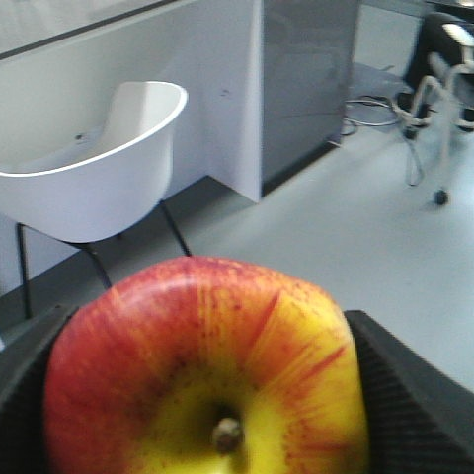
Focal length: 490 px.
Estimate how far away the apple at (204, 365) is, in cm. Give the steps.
Real span ≈ 6.0 cm
Edge pixels: (48, 365), (356, 365)
Apparent span = 356 - 48 = 308 px
Depth = focal length · real span / apparent span = 490 · 6.0 / 308 = 9.5 cm
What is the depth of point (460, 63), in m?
1.886
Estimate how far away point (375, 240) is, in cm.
189.7
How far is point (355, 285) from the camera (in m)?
1.728
